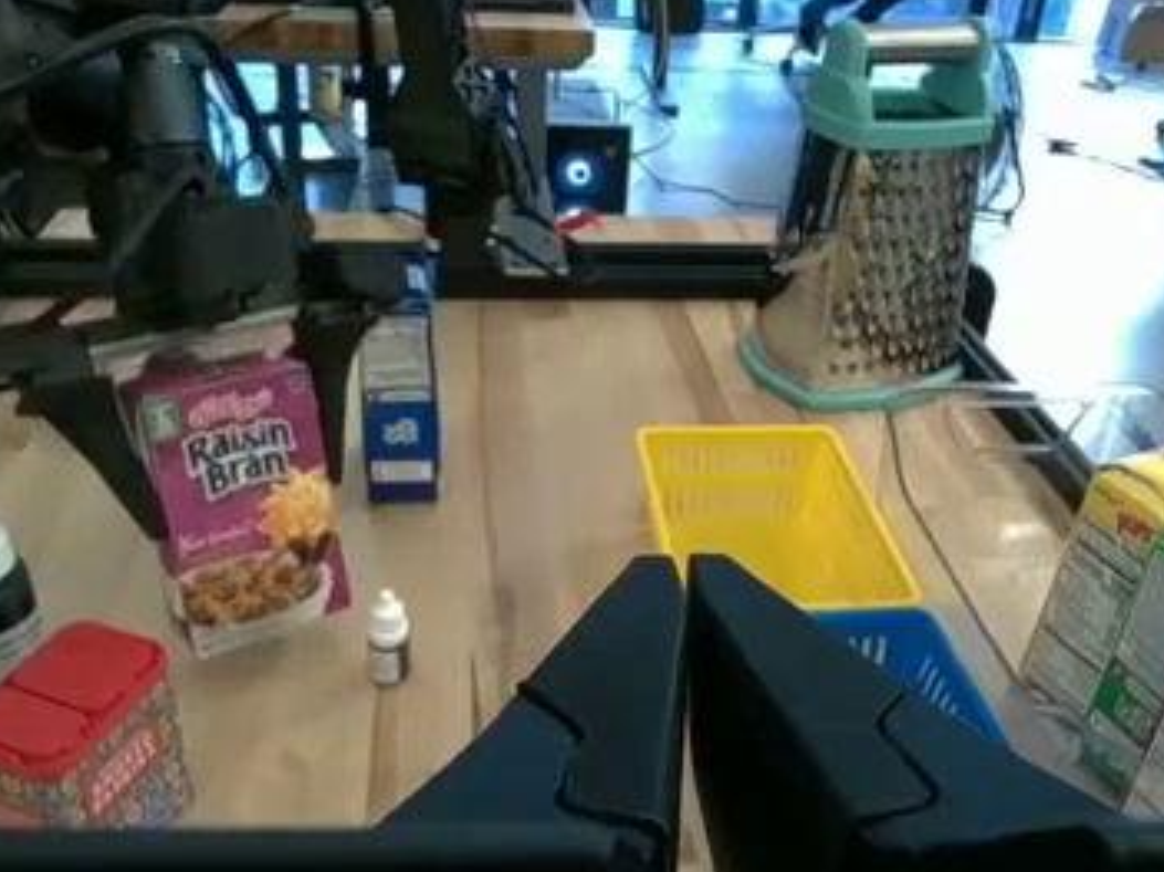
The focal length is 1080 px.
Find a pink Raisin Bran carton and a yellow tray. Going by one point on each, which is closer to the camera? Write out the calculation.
Pink Raisin Bran carton: at (220, 412), depth: about 44.5 cm
Yellow tray: at (757, 489), depth: about 60.4 cm
Depths: 44.5 < 60.4
Closer to the camera: pink Raisin Bran carton
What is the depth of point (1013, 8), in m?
4.62
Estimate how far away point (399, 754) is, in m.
0.46
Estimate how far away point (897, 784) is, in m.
0.06
